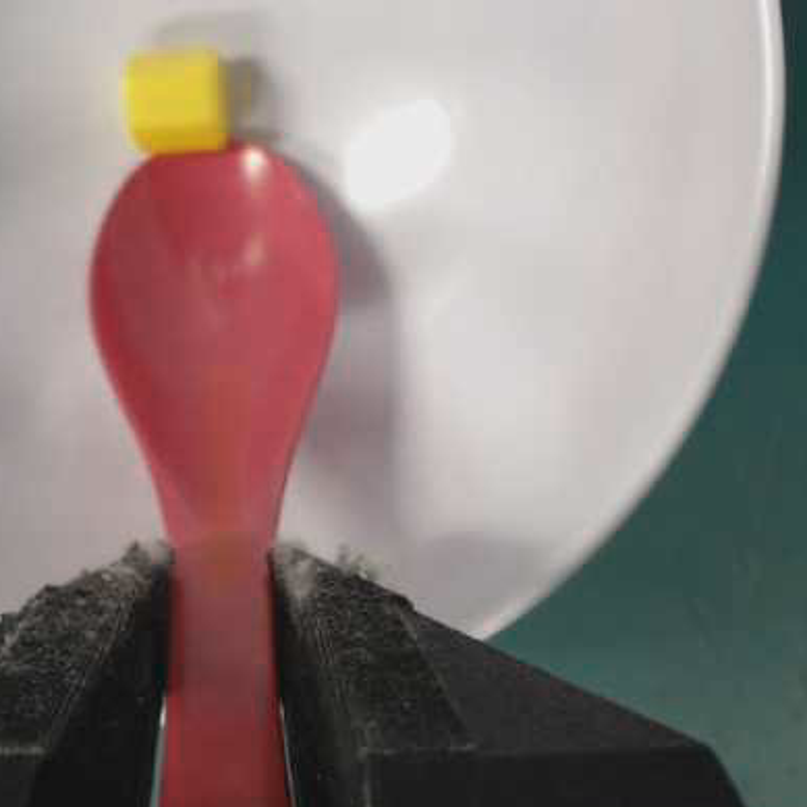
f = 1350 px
Question: I'd like to know the width of the tiny yellow hexagonal prism block at (175, 88). (Unit: centimeters) Digits only.
Answer: 1.5

